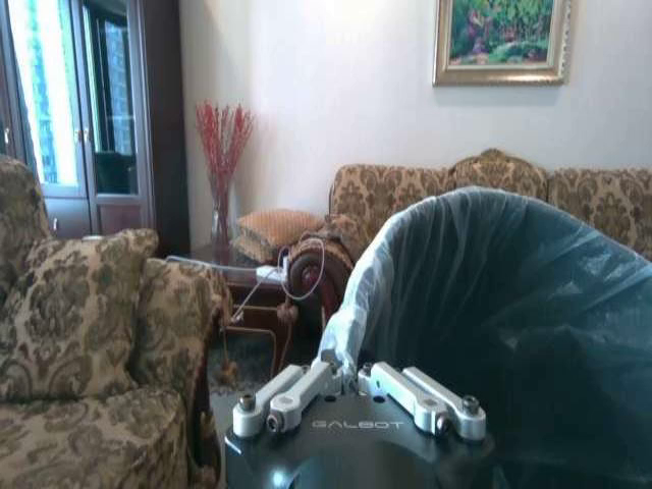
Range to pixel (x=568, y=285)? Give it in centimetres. 23.9 cm
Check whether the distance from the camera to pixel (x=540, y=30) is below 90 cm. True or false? false
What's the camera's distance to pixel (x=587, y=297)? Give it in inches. 9.1 in
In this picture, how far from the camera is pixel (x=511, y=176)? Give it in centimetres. 196.9 cm
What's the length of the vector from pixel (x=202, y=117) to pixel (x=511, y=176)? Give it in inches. 78.7 in
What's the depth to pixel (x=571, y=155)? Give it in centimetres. 214.8 cm
